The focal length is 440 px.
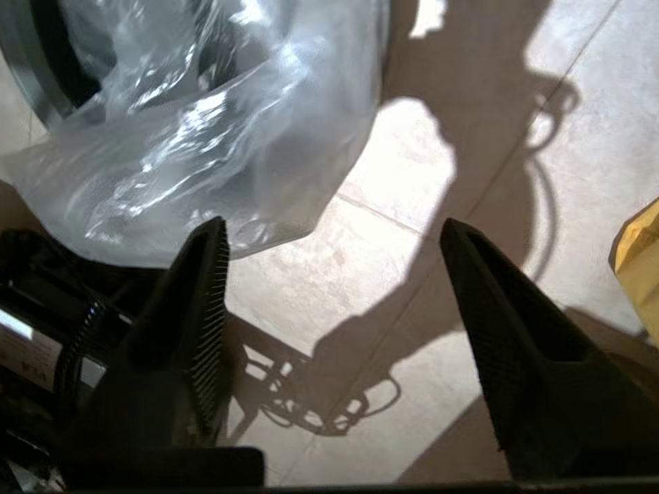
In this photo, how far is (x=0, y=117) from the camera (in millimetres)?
639

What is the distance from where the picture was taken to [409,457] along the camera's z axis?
0.811 metres

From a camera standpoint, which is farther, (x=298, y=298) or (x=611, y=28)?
(x=298, y=298)

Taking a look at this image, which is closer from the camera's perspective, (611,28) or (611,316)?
(611,28)

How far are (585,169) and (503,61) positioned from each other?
154 mm

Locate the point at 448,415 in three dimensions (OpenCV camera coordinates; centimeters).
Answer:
(19.5, 27.9, 74.2)

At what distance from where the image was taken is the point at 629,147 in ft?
1.603

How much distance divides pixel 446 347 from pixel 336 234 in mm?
243

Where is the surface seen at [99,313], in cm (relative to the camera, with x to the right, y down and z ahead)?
(-24.4, 7.0, 45.2)

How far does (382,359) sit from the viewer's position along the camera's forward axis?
2.343 ft

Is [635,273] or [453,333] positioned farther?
[453,333]

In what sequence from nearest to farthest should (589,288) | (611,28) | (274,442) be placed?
(611,28)
(589,288)
(274,442)

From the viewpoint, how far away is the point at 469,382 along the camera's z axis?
2.296 ft

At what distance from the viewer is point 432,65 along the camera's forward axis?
1.624 ft

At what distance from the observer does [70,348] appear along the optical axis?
45.1 cm

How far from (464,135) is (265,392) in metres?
0.557

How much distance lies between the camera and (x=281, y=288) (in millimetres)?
687

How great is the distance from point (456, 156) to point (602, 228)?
19.2 centimetres

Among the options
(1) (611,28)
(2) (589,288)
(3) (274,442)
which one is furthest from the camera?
(3) (274,442)

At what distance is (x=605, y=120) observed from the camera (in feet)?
1.575

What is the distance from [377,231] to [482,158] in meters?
0.161

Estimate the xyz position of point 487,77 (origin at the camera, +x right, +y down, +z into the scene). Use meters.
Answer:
(0.169, -0.183, 0.488)

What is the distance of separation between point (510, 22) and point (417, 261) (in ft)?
0.986
